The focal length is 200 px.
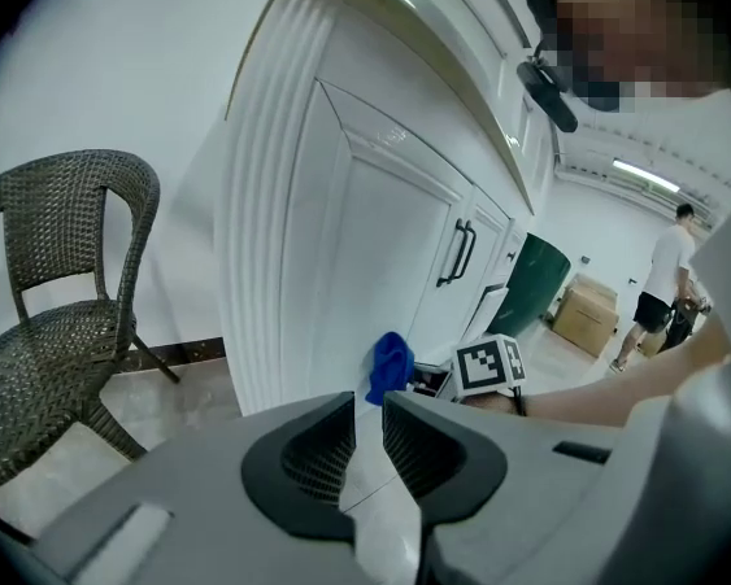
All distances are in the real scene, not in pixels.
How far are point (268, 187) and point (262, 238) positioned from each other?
38 mm

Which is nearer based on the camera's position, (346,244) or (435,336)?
(346,244)

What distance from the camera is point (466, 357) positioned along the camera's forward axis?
21.5cm

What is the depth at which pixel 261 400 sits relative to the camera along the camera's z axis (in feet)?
0.66

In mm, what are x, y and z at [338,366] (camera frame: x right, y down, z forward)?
(-39, 106, 268)

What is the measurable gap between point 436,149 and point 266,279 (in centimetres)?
23.9

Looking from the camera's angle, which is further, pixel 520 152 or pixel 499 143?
pixel 520 152

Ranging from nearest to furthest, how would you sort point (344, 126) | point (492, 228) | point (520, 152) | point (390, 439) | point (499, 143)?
point (390, 439)
point (344, 126)
point (499, 143)
point (520, 152)
point (492, 228)

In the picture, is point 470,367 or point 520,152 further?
point 520,152

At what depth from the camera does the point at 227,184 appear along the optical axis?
10.7 cm

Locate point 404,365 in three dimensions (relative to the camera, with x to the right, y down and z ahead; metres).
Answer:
(0.060, 0.113, 0.291)

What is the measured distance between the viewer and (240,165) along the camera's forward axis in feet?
0.35

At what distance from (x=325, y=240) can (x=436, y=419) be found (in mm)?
157

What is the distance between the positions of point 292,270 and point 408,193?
15.2cm

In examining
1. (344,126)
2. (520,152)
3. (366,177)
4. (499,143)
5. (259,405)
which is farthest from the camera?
(520,152)

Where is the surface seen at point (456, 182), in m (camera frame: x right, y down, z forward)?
(0.132, -0.163, 0.250)

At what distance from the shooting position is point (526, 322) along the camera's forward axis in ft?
3.83

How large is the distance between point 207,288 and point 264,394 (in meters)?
0.49

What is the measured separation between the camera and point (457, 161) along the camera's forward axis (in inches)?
9.12

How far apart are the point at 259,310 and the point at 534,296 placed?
1.48 meters

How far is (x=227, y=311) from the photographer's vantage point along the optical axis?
5.61 inches

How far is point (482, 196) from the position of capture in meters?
0.32

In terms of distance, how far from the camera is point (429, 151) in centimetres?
19.4
